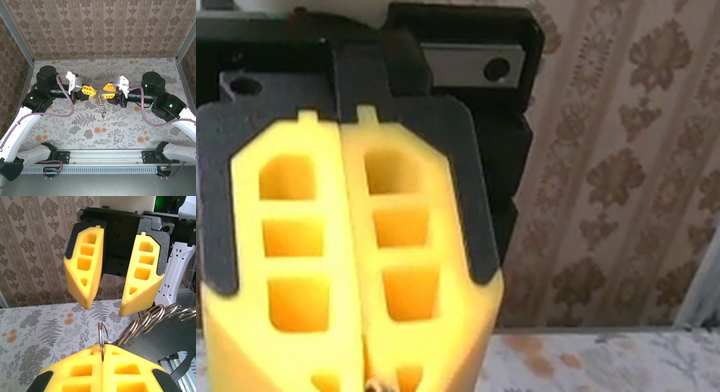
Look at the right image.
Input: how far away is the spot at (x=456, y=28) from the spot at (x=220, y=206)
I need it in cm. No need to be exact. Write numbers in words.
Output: Eight centimetres
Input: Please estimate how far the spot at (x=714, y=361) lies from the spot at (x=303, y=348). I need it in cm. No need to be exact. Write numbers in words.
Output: Eighty-two centimetres
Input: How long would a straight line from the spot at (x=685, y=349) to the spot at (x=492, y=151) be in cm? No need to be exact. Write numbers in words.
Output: Seventy-five centimetres
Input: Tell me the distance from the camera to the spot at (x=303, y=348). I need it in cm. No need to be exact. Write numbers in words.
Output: Twelve centimetres
